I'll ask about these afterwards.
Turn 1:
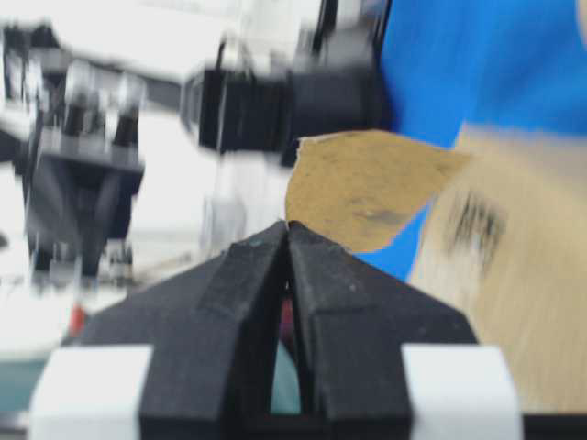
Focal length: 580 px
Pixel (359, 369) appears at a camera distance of 2.5 inches.
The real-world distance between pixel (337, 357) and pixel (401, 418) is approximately 0.4 inches.
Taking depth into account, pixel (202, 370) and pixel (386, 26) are 20.0 inches apart.
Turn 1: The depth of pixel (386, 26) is 20.6 inches.
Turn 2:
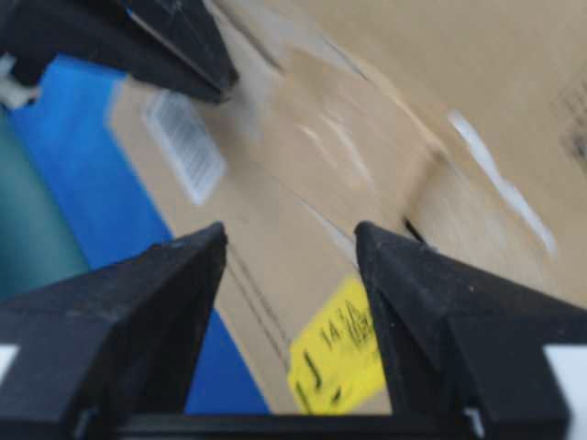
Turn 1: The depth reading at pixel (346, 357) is 2.6 inches.
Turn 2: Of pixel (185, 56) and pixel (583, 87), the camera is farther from pixel (185, 56).
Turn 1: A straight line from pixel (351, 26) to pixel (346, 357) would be 21.3 inches long.
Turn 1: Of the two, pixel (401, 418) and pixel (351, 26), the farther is pixel (351, 26).
